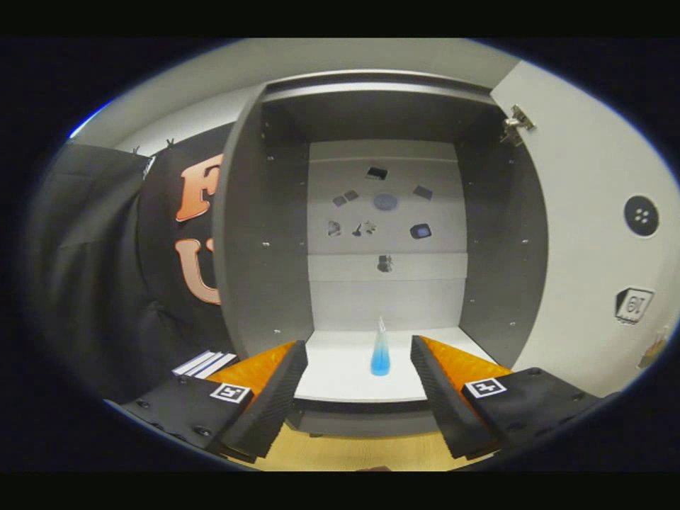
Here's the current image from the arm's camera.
Of pixel (x=479, y=333) and pixel (x=231, y=390), which one is farther from the camera?
(1) pixel (x=231, y=390)
(2) pixel (x=479, y=333)
2

Does the gap between the lens and pixel (x=413, y=167) exceed 21 cm?
(1) No
(2) Yes
2

What's the camera's distance to pixel (x=527, y=211)?
(1) 23.2 cm
(2) 15.8 cm
1

Depth to pixel (x=160, y=259), please.
(1) 82.6 cm
(2) 149.7 cm
(3) 45.5 cm
(4) 271.4 cm
1

From this vantage point, how far off is pixel (x=469, y=366)?
(1) 1.6 cm
(2) 9.4 cm
(3) 2.9 cm
(4) 5.2 cm
2

How far is pixel (x=500, y=230) from where the picture was taken?
(1) 31.3 cm
(2) 105.7 cm
(3) 57.5 cm
1

